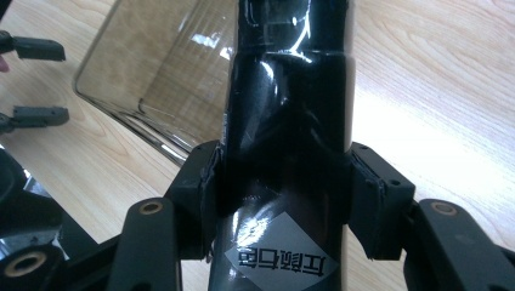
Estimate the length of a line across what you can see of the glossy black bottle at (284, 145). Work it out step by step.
Actual size ≈ 4.0 cm
Opposite edges: (221, 140), (347, 150)
Apparent size = √((347 − 221)² + (150 − 140)²) = 126 px
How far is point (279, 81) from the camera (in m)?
0.076
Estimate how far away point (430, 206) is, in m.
0.066
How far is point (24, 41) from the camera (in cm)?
25.5
